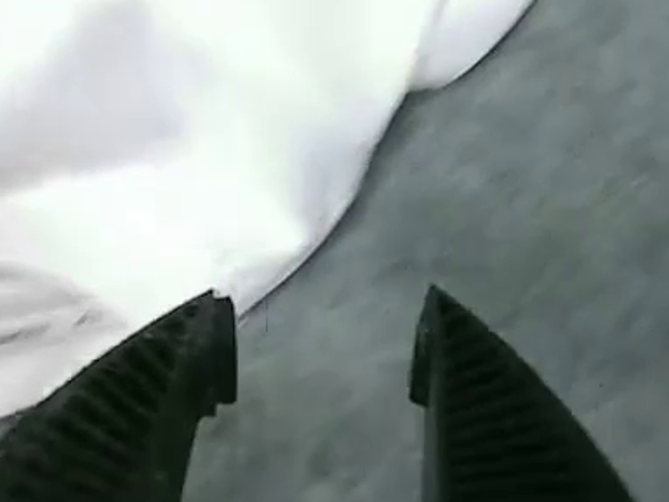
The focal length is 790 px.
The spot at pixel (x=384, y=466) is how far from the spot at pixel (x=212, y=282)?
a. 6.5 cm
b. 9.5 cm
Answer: a. 6.5 cm
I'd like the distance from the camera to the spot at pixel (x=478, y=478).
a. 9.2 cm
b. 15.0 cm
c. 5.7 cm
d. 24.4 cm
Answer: a. 9.2 cm
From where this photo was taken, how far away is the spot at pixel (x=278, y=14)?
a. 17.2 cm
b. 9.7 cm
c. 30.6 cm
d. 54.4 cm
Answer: a. 17.2 cm
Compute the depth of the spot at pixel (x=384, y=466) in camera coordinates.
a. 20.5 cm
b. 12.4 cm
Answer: a. 20.5 cm
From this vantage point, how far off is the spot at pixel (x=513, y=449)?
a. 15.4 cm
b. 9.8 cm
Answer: b. 9.8 cm
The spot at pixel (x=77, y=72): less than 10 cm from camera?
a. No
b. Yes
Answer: a. No
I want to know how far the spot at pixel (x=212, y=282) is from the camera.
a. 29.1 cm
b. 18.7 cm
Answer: b. 18.7 cm
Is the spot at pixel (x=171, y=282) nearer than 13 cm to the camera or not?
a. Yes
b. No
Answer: b. No
